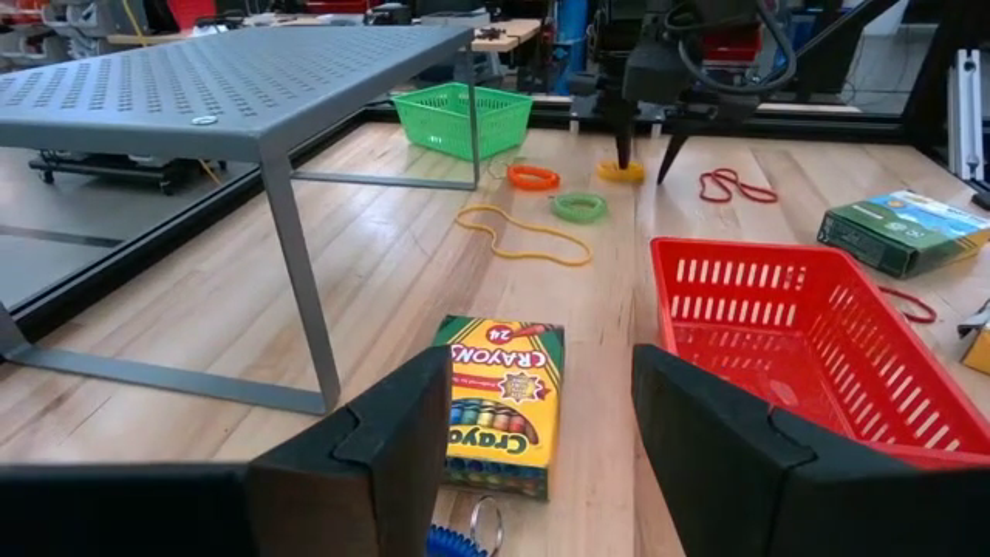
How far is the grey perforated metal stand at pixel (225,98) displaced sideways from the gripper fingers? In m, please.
0.141 metres left
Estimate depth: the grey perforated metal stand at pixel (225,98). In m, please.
0.236 metres
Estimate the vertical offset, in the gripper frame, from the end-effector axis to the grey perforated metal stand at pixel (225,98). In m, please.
0.057 metres up
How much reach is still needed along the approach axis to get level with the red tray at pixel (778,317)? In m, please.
0.193 metres
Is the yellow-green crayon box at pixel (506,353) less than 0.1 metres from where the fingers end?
no
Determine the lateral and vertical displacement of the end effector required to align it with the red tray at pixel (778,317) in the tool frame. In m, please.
0.166 metres right; 0.073 metres down
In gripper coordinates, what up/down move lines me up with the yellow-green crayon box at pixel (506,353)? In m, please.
0.073 metres down
